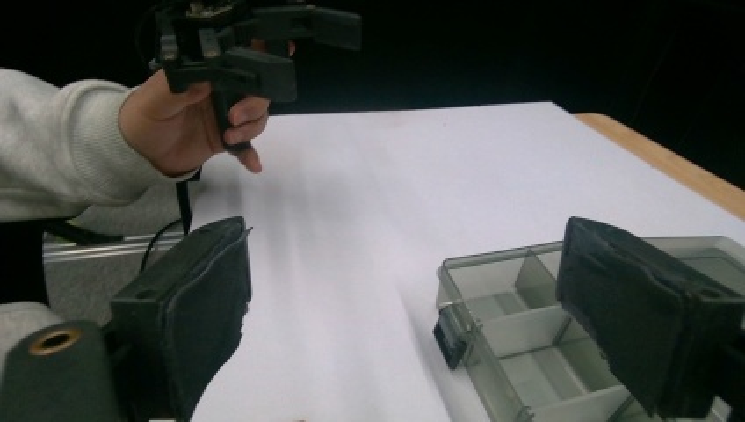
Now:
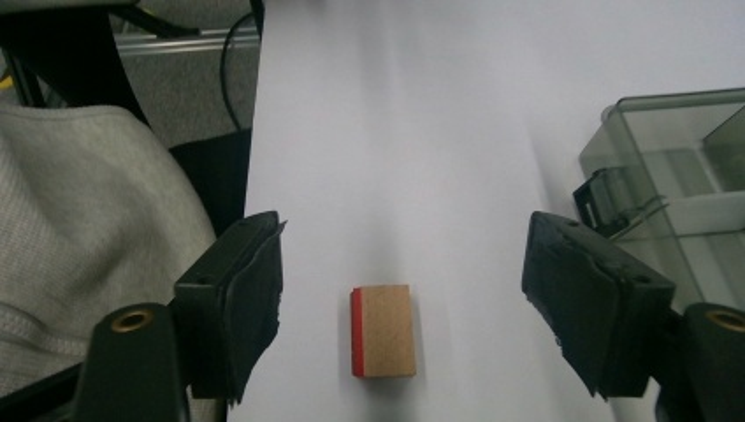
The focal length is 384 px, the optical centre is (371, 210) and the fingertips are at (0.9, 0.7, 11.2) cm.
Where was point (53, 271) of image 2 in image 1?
out of view
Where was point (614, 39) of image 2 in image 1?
[449, 224]
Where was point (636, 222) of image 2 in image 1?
[471, 344]
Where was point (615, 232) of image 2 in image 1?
[461, 355]
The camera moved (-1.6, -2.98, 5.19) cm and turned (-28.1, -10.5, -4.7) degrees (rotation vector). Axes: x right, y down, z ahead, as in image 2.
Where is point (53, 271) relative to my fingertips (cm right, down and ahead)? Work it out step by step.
Same point in image 1: out of view, so can't triangulate
Estimated depth: about 15.4 cm
Right of the camera: about -12.9 cm
Down from the camera: about 2.5 cm
From the fingertips = (right, down, depth) - fingertips = (-12.9, 2.5, 15.4) - (0.9, 0.7, 11.2) = (-13.8, 1.8, 4.2) cm
Is that point where the fingertips would close? no
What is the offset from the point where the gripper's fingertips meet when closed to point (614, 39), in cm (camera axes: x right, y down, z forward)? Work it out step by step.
Same point in image 1: (449, 224)
Lens distortion: small
With the camera's turn undone = (449, 224) rotated by (28.1, 10.5, 4.7) degrees = (548, 28)
Shift in x = 548 - 614 = -66 px
Pixels from centre = 548 - 371 = 177 px
Depth = (focal length * move right - pixels from centre * move ahead) / shift = (384 * (-1.6) - 177 * 5.19) / (-66) = (-614.4 - 918.63) / (-66) = -1533.03 / (-66) = 23.2 cm
Right of the camera: about 14.8 cm
Down from the camera: about -10.5 cm
From the fingertips = (right, down, depth) - fingertips = (14.8, -10.5, 23.2) - (0.9, 0.7, 11.2) = (13.9, -11.2, 12.0) cm
Is that point where the fingertips would close? no
